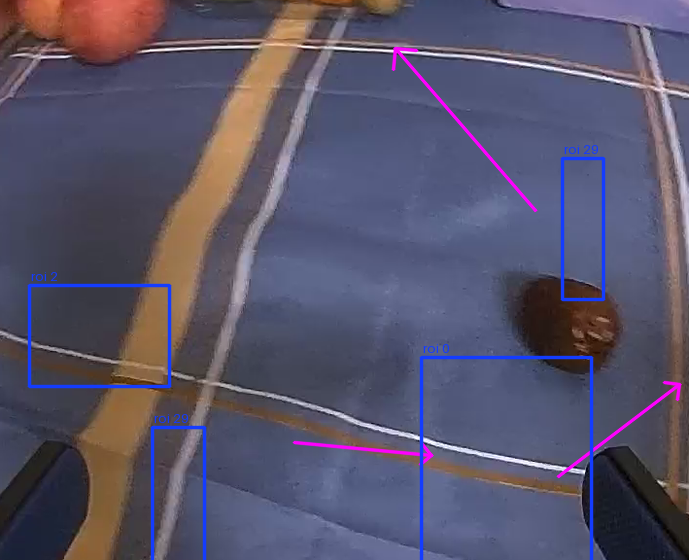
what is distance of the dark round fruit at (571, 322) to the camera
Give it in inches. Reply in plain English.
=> From where the picture was taken, the dark round fruit at (571, 322) is about 8.2 in away.
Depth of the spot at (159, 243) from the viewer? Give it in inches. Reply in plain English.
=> The camera is separated from the spot at (159, 243) by 10.8 in.
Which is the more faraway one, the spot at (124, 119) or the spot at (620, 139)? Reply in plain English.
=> Of the pair the spot at (124, 119) and the spot at (620, 139), the one farther out is the spot at (124, 119).
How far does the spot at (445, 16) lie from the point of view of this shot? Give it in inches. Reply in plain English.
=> The spot at (445, 16) sits 13.9 in from the camera.
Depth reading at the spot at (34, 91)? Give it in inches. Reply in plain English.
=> The z-distance from the camera to the spot at (34, 91) is 14.3 in.
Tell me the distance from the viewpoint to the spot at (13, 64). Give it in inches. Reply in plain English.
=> The spot at (13, 64) lies at roughly 15.3 in from the camera.
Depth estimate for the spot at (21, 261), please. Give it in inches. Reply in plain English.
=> The camera is separated from the spot at (21, 261) by 11.0 in.
